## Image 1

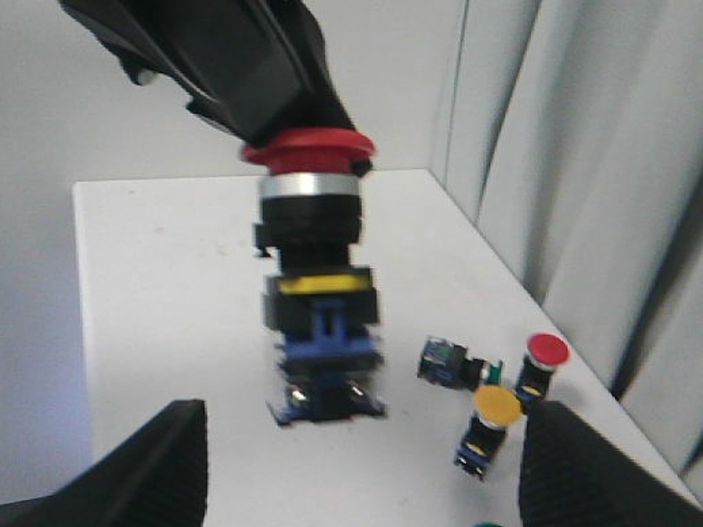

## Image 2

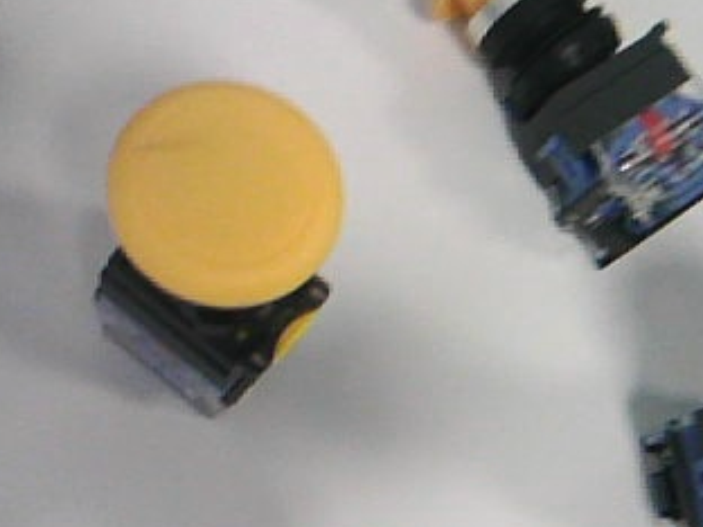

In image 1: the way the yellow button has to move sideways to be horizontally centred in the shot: left.
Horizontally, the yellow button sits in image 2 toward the left.
